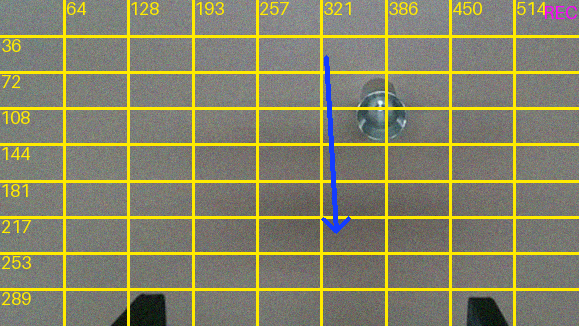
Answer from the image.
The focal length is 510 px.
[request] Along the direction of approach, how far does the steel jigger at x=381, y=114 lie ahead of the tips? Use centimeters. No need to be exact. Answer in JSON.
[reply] {"estimate_cm": 38}
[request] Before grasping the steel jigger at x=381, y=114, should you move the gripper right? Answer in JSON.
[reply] {"estimate": true}
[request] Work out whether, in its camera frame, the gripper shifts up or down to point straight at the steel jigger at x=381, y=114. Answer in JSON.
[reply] {"estimate": "up"}
